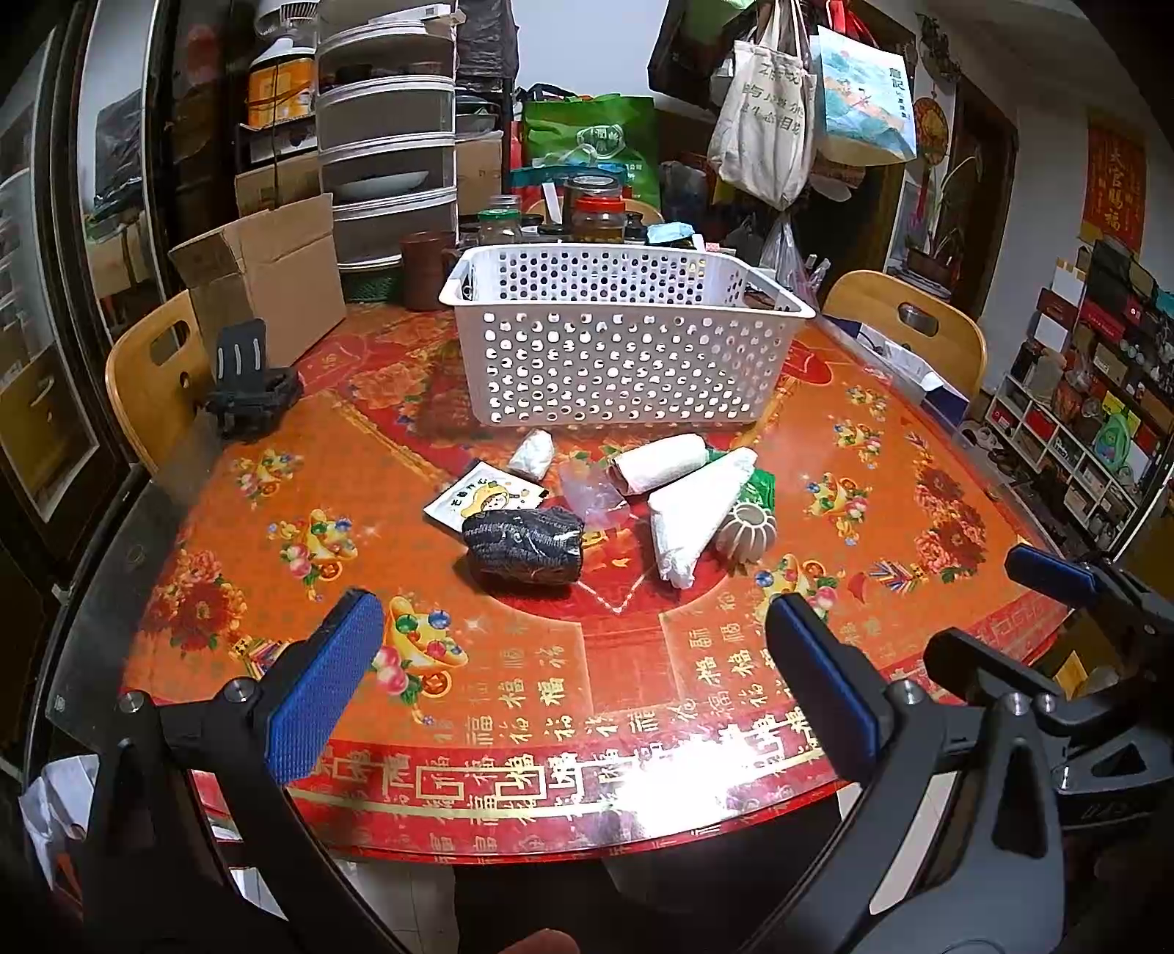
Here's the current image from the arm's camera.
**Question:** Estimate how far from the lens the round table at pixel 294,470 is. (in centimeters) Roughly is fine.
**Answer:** 39 centimeters, roughly.

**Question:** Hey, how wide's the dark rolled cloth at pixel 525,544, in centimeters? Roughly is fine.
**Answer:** 5 centimeters

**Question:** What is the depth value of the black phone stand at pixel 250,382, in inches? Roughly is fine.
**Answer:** It's 16 inches away.

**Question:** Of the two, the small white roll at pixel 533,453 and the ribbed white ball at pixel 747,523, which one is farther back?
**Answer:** I'd go with the small white roll.

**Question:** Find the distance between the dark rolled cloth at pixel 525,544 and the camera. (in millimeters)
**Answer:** The dark rolled cloth at pixel 525,544 sits about 285 millimeters away.

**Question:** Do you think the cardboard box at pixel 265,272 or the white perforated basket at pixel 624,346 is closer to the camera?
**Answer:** The white perforated basket is in front.

